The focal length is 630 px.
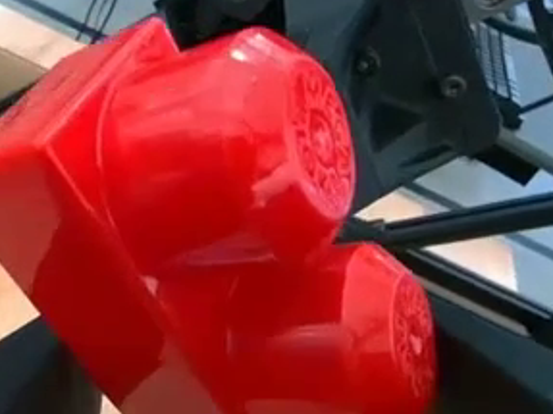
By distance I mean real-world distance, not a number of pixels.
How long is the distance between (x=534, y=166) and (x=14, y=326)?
668 mm

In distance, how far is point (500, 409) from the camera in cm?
7.7

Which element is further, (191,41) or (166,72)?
(191,41)

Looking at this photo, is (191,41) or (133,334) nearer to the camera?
(133,334)

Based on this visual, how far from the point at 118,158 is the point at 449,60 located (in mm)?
96

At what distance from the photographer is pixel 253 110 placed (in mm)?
69

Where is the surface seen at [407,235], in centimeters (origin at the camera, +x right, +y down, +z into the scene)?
(11.0, 2.5, 56.3)

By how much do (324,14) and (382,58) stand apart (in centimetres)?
1.9

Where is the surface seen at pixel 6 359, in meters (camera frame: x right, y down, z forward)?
(-0.033, 0.019, 0.073)

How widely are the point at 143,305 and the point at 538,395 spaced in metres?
0.044

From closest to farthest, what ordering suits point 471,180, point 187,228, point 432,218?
point 187,228, point 432,218, point 471,180

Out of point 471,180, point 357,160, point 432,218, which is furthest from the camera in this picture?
point 471,180

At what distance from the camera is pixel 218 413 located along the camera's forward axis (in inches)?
3.23

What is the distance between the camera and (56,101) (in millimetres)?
72

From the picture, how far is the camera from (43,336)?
81mm

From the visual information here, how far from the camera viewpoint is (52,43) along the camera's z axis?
2.194 feet

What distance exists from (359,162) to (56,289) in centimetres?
7.8

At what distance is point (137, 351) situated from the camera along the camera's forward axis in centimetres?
7.8

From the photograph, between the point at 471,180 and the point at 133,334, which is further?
the point at 471,180

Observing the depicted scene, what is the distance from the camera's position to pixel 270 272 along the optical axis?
0.082 metres

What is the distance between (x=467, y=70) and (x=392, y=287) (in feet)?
0.248

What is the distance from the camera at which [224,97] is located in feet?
0.227

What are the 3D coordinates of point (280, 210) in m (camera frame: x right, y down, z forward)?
(0.000, 0.000, 0.069)
